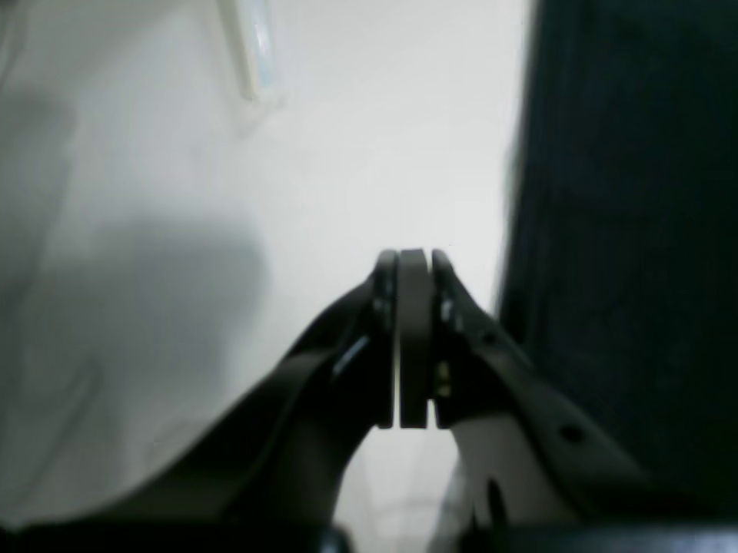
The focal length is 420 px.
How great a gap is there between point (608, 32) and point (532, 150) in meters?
0.074

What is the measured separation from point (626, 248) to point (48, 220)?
288 millimetres

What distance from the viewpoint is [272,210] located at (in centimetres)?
21.1

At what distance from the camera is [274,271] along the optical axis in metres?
0.205

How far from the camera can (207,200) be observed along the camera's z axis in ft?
0.714

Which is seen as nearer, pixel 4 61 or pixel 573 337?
pixel 573 337

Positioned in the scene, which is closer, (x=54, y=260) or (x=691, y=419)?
(x=691, y=419)

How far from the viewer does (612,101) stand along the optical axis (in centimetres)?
19.3

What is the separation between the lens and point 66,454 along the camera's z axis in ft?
0.680

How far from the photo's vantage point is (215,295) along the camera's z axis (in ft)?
0.682

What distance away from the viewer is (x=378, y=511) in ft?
0.612

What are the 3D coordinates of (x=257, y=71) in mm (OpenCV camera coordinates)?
(-57, -108, 226)

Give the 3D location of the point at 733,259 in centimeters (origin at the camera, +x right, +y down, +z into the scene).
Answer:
(16.2, -0.7, 17.0)

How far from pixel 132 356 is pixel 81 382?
0.093 ft

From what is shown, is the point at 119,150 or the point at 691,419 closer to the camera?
the point at 691,419

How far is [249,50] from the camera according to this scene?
22.8 centimetres

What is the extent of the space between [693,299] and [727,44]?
0.425 ft

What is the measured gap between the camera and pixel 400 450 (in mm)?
190

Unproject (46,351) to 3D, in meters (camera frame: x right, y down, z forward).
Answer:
(-0.157, 0.037, 0.219)

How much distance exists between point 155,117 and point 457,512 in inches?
9.65

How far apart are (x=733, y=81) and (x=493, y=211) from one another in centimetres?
13.3
